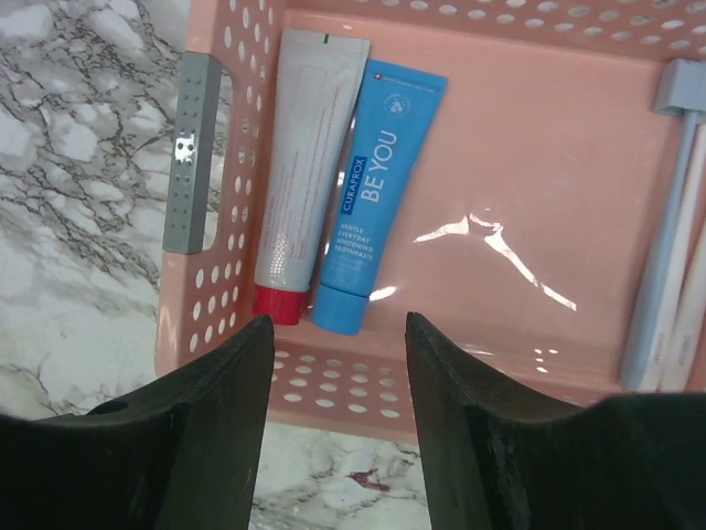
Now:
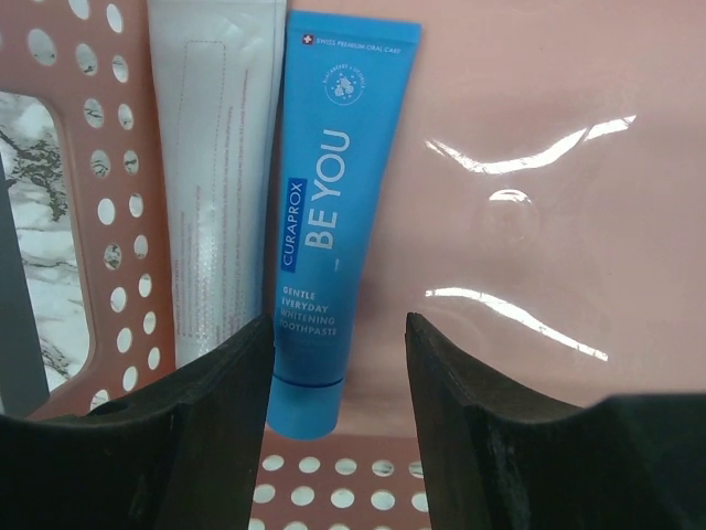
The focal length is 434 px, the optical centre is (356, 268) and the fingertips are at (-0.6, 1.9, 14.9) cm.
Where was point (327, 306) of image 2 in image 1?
[369, 238]
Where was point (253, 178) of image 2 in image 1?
[332, 152]
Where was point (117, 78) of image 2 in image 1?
[261, 79]
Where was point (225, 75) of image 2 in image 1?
[324, 89]
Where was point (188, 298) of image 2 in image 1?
[276, 222]
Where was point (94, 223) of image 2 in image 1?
[236, 160]
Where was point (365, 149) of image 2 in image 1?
[405, 146]
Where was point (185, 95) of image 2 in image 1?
[298, 95]
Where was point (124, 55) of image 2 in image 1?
[265, 67]
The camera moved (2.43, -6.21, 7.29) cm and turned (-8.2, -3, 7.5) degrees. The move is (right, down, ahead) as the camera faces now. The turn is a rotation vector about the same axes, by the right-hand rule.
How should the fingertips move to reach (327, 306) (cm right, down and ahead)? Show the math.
Same point in image 1: (369, 238)
Lens distortion: small
Without the rotation = (369, 238) rotated by (8.2, 3, -7.5) degrees = (384, 172)
Shift in y = 172 − 306 = -134 px
Pixels from centre = 172 − 268 = -96 px
Depth = (focal length × move down − pixels from centre × move ahead) / shift = (434 × (-6.21) − (-96) × 7.29) / (-134) = (-2695.14 − (-699.84)) / (-134) = -1995.3 / (-134) = 14.9 cm
Right of the camera = (x − centre x) × depth / focal length = (327 − 356) × 14.9 / 434 = -1.0 cm
Down from the camera = (y − centre y) × depth / focal length = (306 − 268) × 14.9 / 434 = 1.3 cm
Offset = (right, down, depth) − fingertips = (-1.0, 1.3, 14.9) − (-0.6, 1.9, 14.9) = (-0.4, -0.6, 0.0) cm
Would closing now pinch that exact spot? yes
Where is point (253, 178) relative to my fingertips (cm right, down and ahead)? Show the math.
Same point in image 1: (332, 152)
Lens distortion: small
Without the rotation = (332, 152) rotated by (8.2, 3, -7.5) degrees = (334, 86)
Shift in y = 86 − 178 = -92 px
Pixels from centre = 86 − 268 = -182 px
Depth = (focal length × move down − pixels from centre × move ahead) / shift = (434 × (-6.21) − (-182) × 7.29) / (-92) = (-2695.14 − (-1326.78)) / (-92) = -1368.36 / (-92) = 14.9 cm
Right of the camera = (x − centre x) × depth / focal length = (253 − 356) × 14.9 / 434 = -3.5 cm
Down from the camera = (y − centre y) × depth / focal length = (178 − 268) × 14.9 / 434 = -3.1 cm
Offset = (right, down, depth) − fingertips = (-3.5, -3.1, 14.9) − (-0.6, 1.9, 14.9) = (-2.9, -5.0, 0.0) cm
Would closing now pinch that exact spot? no
